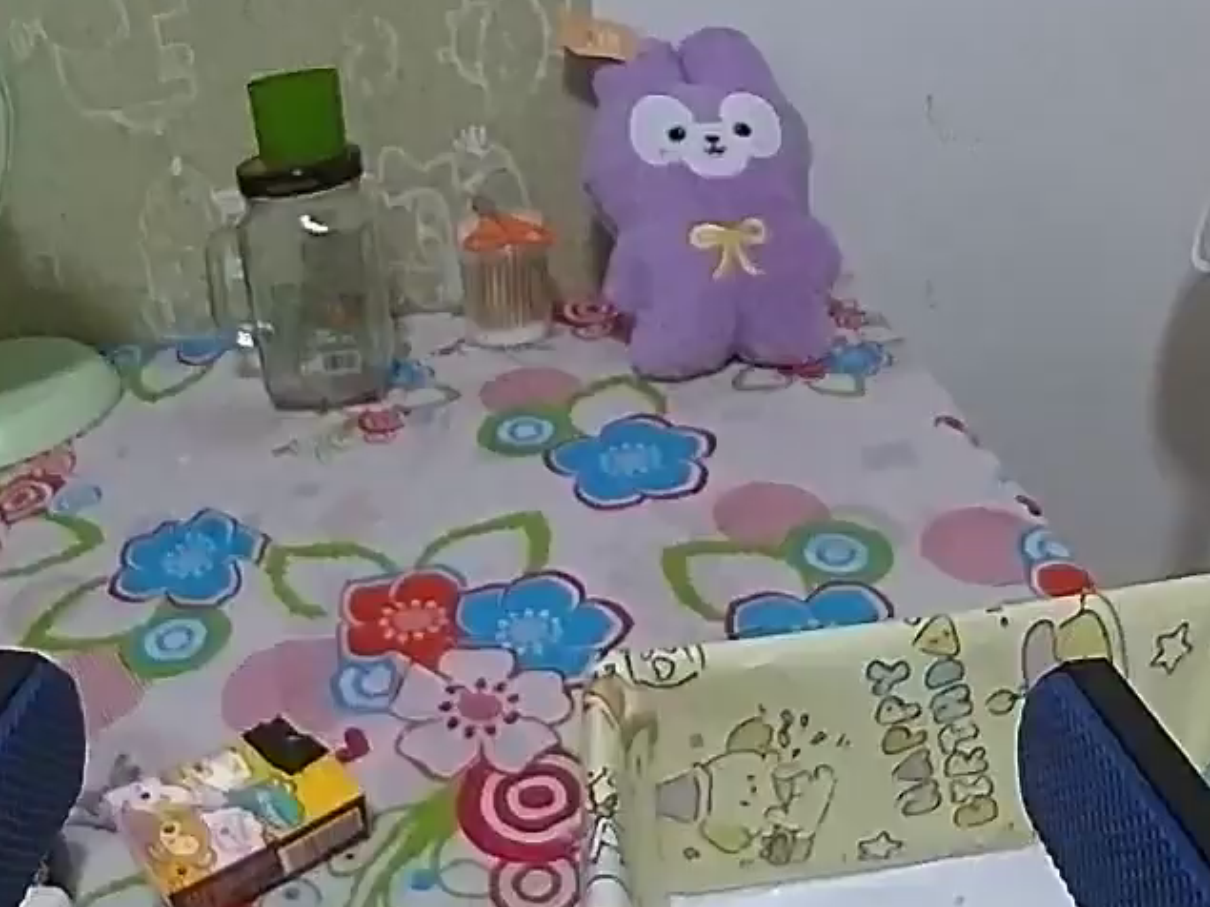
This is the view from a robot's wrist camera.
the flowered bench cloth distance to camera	50.4 cm.
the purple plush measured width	11.9 cm.
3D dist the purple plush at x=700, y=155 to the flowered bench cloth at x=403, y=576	30.8 cm.
